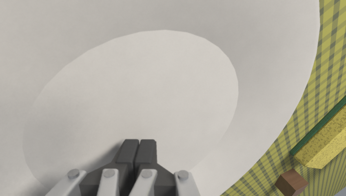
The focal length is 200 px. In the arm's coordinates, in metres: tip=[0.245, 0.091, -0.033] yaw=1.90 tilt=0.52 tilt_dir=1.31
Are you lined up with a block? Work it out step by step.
Block: at (291, 183)
Where the gripper would land: (135, 144)
Offset right in the image ≈ 0.207 m
Offset up in the image ≈ -0.180 m
Image right, in the arm's axes = (cos(yaw), sin(yaw)) = (cos(1.90), sin(1.90)) = (-0.323, 0.946)
Image up, in the arm's axes = (-sin(yaw), cos(yaw)) = (-0.946, -0.323)
Move = offset right × image right + offset up × image up = 0.207 × (-0.323, 0.946) + (-0.180) × (-0.946, -0.323) = (0.103, 0.254) m
Target = tip + move = (0.245, 0.091) + (0.103, 0.254) = (0.348, 0.345) m
Distance to move = √(0.103² + 0.254²) = 0.274 m
Lined up (within 0.02 m)? 0.274 ≥ 0.02, so no
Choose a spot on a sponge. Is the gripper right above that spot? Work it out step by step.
Sponge: at (323, 139)
Where the gripper would land: (135, 144)
Offset right in the image ≈ 0.214 m
Offset up in the image ≈ -0.087 m (measured parallel to the ground, though from here the point appears above the landing spot)
Image right, in the arm's axes = (cos(yaw), sin(yaw)) = (cos(1.90), sin(1.90)) = (-0.323, 0.946)
Image up, in the arm's axes = (-sin(yaw), cos(yaw)) = (-0.946, -0.323)
Move = offset right × image right + offset up × image up = 0.214 × (-0.323, 0.946) + (-0.087) × (-0.946, -0.323) = (0.013, 0.231) m
Target = tip + move = (0.245, 0.091) + (0.013, 0.231) = (0.258, 0.322) m
Distance to move = √(0.013² + 0.231²) = 0.231 m
Lined up (within 0.02 m)? 0.231 ≥ 0.02, so no
